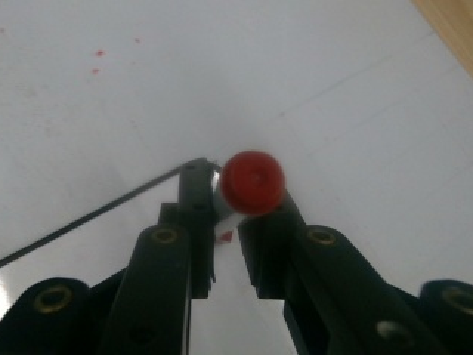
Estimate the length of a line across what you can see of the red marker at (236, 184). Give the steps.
True size ≈ 1.3 cm
Edges: (225, 168), (258, 215)
Size in the image = sqrt((258 - 225)^2 + (215 - 168)^2) = 57 px
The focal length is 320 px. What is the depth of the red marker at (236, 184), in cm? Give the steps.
Distance = focal length * true size / size in the image = 320 * 1.3 / 57 = 7.3 cm
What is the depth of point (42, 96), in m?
0.173
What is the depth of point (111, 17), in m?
0.195
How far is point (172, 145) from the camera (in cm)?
17.9
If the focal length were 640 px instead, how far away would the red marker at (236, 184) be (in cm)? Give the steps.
Distance = focal length * true size / size in the image = 640 * 1.3 / 57 = 14.6 cm
